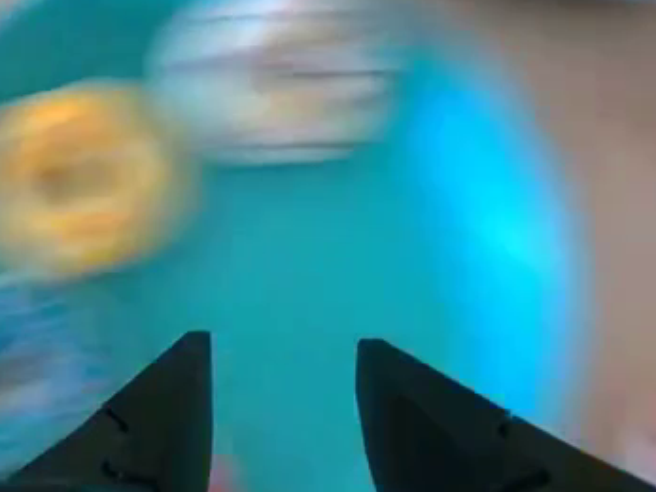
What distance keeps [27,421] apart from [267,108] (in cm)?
11.9

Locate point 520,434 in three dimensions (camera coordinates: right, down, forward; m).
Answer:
(0.022, 0.022, 0.075)

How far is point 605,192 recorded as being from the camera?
10.63 inches

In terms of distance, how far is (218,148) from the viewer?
0.191 meters

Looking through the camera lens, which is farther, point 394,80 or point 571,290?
point 571,290

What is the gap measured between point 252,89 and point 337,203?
0.054 metres

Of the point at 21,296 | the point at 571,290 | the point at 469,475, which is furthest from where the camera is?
the point at 571,290

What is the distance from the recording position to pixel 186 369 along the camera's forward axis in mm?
86

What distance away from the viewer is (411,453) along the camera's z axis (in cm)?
8.6

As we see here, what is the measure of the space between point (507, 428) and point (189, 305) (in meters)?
0.144

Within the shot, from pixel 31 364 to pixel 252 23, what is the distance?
12.3 centimetres

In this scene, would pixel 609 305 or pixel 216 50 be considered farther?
pixel 609 305

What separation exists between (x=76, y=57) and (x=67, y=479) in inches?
5.88

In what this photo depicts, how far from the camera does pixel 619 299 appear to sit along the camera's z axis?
10.78 inches

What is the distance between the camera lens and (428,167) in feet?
0.735

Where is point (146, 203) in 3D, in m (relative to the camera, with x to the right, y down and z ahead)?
(-0.055, -0.013, 0.180)

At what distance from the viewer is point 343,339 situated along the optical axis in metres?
0.225

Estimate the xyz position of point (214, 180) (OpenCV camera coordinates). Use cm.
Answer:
(-3.8, -2.2, 20.2)

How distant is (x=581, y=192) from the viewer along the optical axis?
0.870 ft

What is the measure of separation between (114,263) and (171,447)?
0.126 m

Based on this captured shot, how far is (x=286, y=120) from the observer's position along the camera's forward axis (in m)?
0.191

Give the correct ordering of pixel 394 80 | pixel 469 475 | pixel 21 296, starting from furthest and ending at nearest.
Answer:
1. pixel 394 80
2. pixel 21 296
3. pixel 469 475
